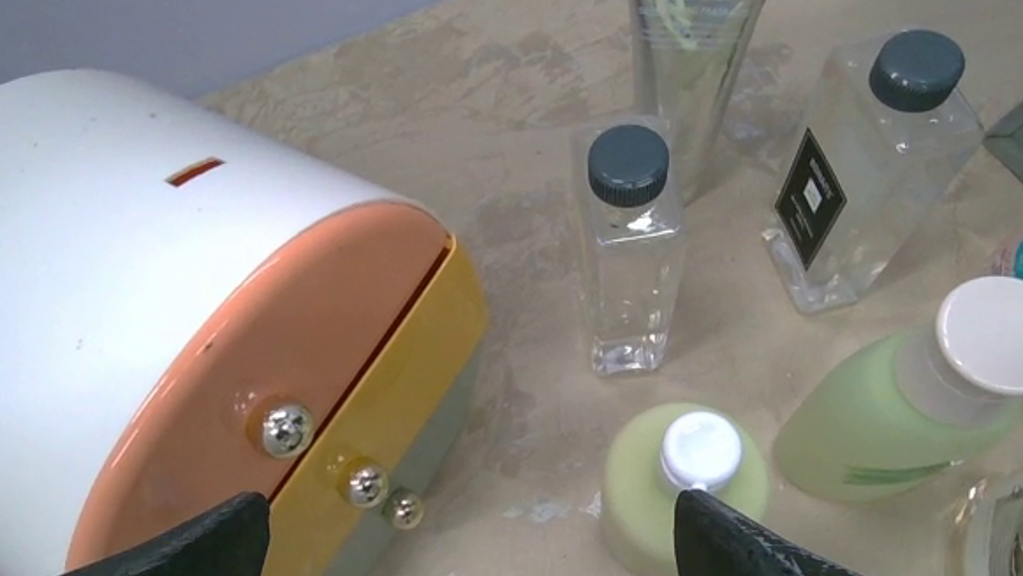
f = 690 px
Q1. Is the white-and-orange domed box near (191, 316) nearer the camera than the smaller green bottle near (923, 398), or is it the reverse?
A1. white-and-orange domed box

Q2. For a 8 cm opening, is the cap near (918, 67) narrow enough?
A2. yes

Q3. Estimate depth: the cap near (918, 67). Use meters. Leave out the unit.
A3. 0.295

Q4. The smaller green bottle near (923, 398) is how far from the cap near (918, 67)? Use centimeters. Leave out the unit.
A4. 14.5

